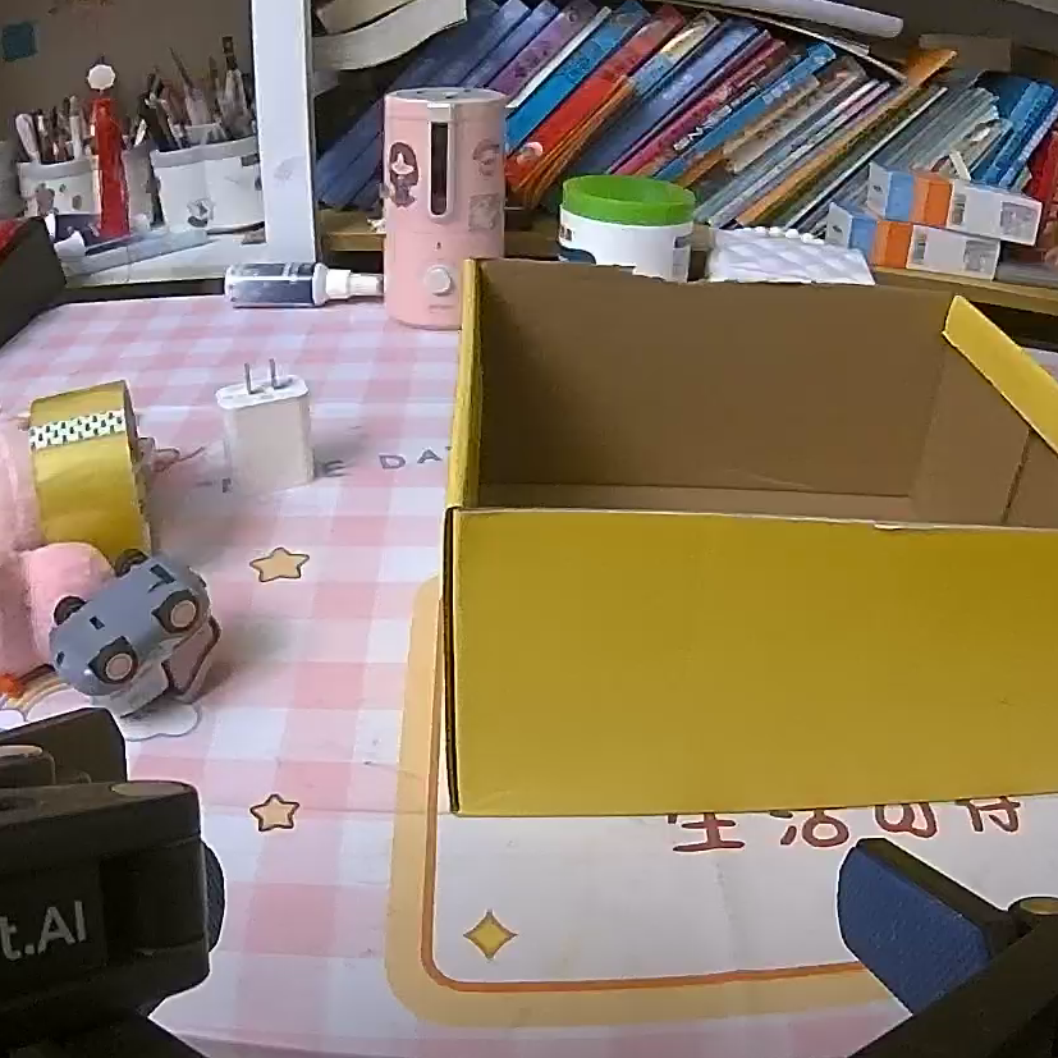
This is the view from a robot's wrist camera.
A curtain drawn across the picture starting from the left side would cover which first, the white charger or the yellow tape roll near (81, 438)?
the yellow tape roll

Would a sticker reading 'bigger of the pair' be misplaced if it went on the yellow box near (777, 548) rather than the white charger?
no

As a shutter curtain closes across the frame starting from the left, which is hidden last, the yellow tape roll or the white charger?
the white charger

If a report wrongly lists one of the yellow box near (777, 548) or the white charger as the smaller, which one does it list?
the yellow box

